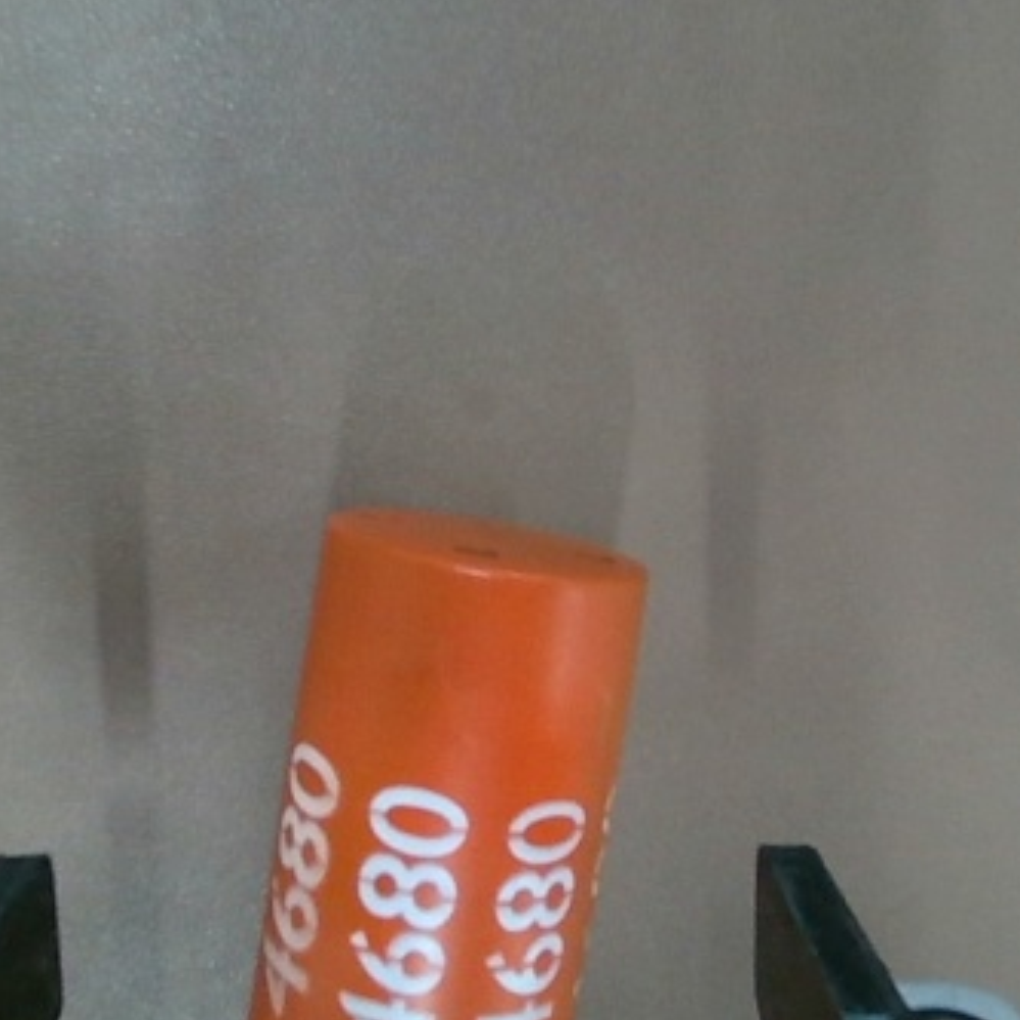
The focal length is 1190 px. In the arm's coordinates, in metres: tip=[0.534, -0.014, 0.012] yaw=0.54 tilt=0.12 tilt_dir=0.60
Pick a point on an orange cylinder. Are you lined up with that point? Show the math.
Orange cylinder: pixel (454, 755)
Spot straight below the gripper: (412, 878)
Error right in the picture ≈ 0.005 m
Error up in the picture ≈ 0.024 m
Picture right, in the arm's axes = (cos(yaw), sin(yaw)) = (cos(0.54), sin(0.54)) = (0.858, 0.514)
Picture up, in the arm's axes = (-sin(yaw), cos(yaw)) = (-0.514, 0.858)
Move = error right × picture right + error up × picture up = 0.005 × (0.858, 0.514) + 0.024 × (-0.514, 0.858) = (-0.008, 0.023) m
New position = tip + move = (0.534, -0.014) + (-0.008, 0.023) = (0.526, 0.009) m
Distance to move = √((-0.008)² + 0.023²) = 0.024 m
Lined up (within 0.02 m)? 0.024 ≥ 0.02, so no
